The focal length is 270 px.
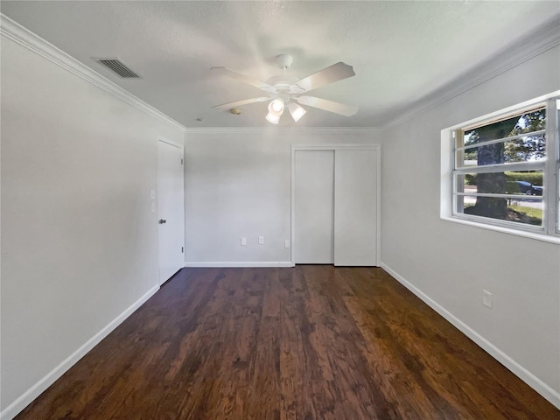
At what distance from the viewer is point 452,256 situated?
256 cm

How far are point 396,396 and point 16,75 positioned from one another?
300 cm

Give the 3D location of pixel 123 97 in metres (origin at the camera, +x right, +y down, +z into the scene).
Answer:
(-1.50, -1.08, 2.56)

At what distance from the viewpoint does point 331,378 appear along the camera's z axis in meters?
1.83

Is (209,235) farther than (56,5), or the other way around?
(209,235)

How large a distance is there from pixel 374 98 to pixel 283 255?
265 centimetres

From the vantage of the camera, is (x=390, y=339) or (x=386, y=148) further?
(x=386, y=148)

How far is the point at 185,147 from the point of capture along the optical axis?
4.23m

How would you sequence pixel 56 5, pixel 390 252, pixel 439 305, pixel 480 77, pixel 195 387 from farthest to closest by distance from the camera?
pixel 390 252 → pixel 439 305 → pixel 480 77 → pixel 195 387 → pixel 56 5

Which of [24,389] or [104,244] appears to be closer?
[24,389]

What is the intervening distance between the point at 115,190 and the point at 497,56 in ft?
10.7

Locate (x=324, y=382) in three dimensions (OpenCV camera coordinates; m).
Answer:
(0.30, 1.16, 1.79)

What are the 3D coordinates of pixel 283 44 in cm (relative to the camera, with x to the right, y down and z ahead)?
(2, -106, 170)

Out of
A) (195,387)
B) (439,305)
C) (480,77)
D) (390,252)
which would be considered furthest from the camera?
(390,252)

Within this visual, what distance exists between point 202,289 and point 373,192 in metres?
2.95

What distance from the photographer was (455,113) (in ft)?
8.15

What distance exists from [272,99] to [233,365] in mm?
2036

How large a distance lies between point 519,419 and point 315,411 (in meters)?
1.14

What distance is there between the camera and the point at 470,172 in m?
2.51

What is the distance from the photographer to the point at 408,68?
2086 millimetres

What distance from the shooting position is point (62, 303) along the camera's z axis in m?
1.88

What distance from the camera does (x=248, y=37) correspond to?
5.35ft

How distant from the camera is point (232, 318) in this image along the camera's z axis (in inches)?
105
